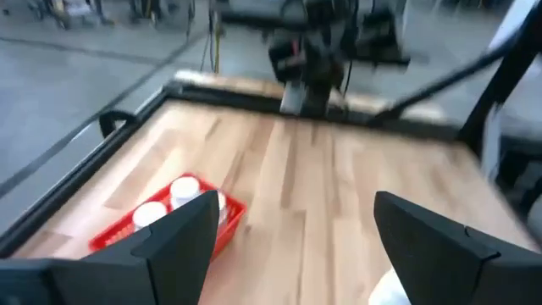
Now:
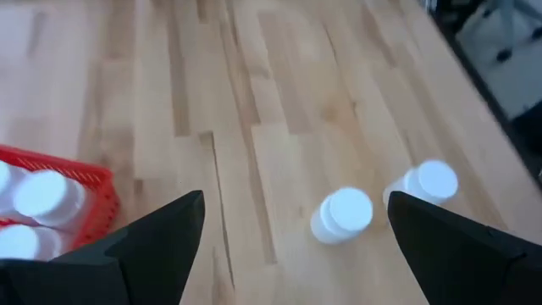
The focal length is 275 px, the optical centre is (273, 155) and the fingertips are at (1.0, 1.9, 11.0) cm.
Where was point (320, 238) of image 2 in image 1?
out of view
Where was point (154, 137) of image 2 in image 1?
[266, 203]
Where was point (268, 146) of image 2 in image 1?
[344, 235]
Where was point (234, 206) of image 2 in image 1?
[309, 268]
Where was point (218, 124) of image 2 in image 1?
[310, 208]
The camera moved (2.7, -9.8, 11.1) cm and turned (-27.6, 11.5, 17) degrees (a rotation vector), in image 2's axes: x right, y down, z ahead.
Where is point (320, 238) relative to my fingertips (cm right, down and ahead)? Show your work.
In image 1: out of view, so can't triangulate
Depth by eye ≈ 26.6 cm
Right of the camera = (x - centre x) · depth / focal length = (320 - 273) · 26.6 / 275 = 4.5 cm
Down from the camera = (y - centre y) · depth / focal length = (238 - 155) · 26.6 / 275 = 8.0 cm
Offset = (right, down, depth) - fingertips = (4.5, 8.0, 26.6) - (1.0, 1.9, 11.0) = (3.5, 6.1, 15.6) cm
Between the fingers? no
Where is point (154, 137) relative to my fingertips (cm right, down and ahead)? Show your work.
In image 1: (266, 203)
Lens distortion: small
Corrected for the turn = (266, 203) rotated by (27.6, -11.5, -17) degrees = (203, 77)
Disparity in y = 77 - 137 = -60 px
Pixels from centre = 77 - 155 = -78 px
Depth = (focal length · move down - pixels from centre · move ahead) / disparity = (275 · (-9.8) - (-78) · 11.1) / (-60) = (-2695 - (-865.8)) / (-60) = -1829.2 / (-60) = 30.5 cm
Right of the camera = (x - centre x) · depth / focal length = (154 - 273) · 30.5 / 275 = -13.2 cm
Down from the camera = (y - centre y) · depth / focal length = (137 - 155) · 30.5 / 275 = -2.0 cm
Offset = (right, down, depth) - fingertips = (-13.2, -2.0, 30.5) - (1.0, 1.9, 11.0) = (-14.2, -3.9, 19.5) cm
Between the fingers? no
